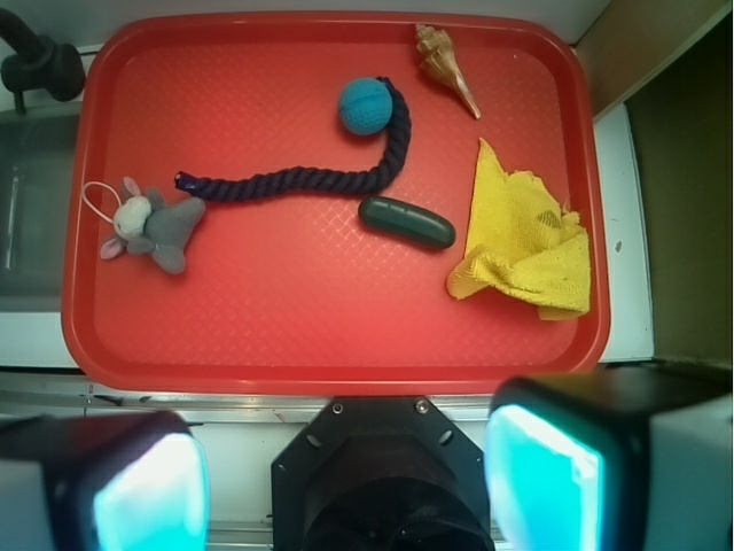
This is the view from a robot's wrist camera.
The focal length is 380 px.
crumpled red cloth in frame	0
